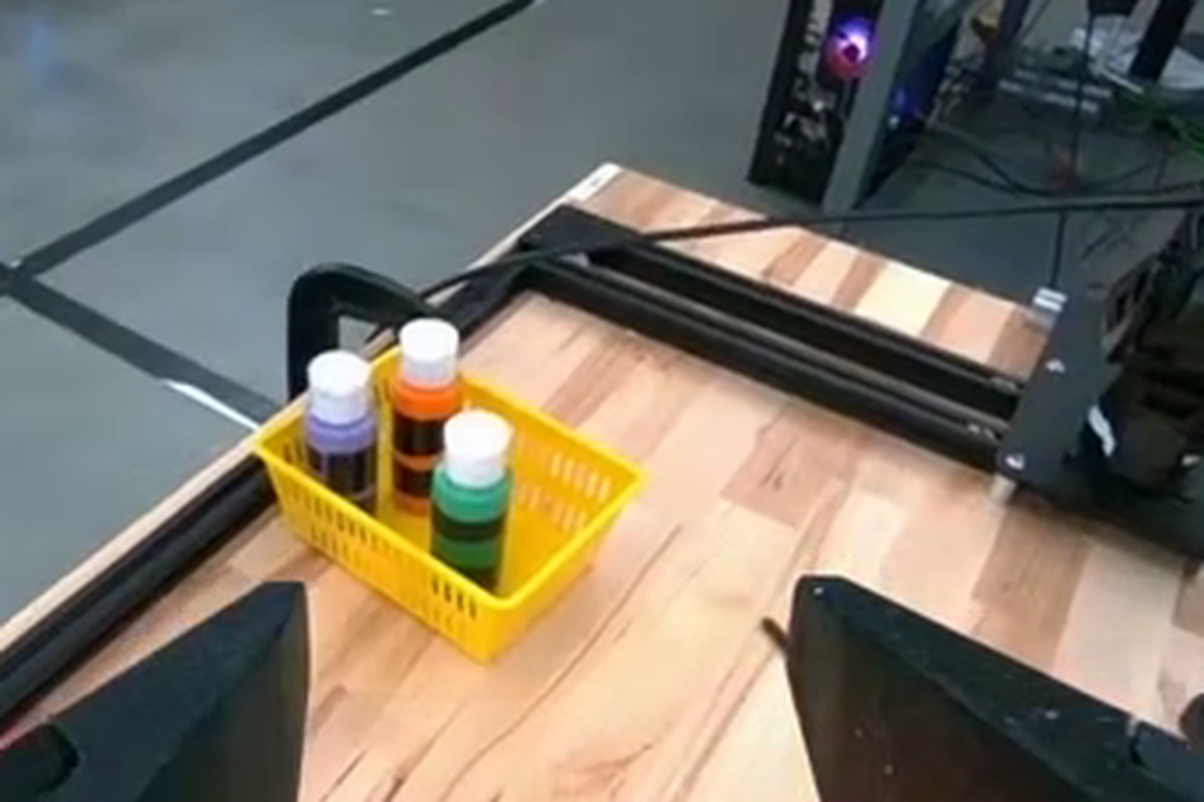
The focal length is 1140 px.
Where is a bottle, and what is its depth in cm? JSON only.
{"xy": [477, 432], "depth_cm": 47.7}
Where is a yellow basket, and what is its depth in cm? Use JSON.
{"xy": [579, 481], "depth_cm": 55.0}
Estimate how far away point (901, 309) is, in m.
0.75
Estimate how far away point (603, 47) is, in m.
3.29
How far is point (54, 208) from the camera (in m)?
2.44
